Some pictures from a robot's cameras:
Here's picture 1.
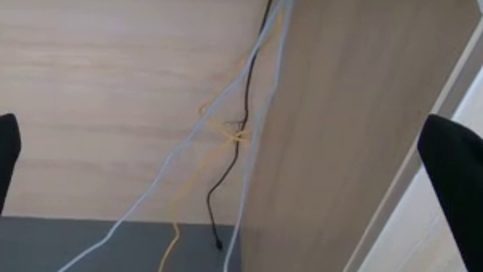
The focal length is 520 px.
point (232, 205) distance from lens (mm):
1265
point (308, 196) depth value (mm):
796
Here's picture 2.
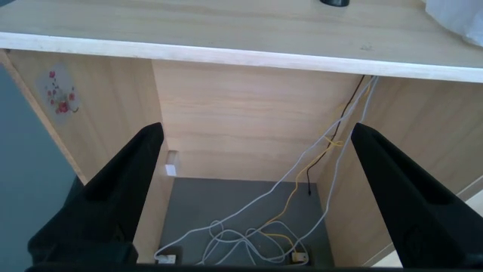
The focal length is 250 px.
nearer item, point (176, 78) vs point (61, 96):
point (61, 96)
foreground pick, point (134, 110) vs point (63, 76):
point (63, 76)
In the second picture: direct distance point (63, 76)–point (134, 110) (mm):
311
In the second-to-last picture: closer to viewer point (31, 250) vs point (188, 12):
point (188, 12)
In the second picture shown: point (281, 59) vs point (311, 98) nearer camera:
point (281, 59)
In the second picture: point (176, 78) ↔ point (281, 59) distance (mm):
704
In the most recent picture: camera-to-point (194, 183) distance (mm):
1281
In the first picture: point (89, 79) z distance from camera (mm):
1008
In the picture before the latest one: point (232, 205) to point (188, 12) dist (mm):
517
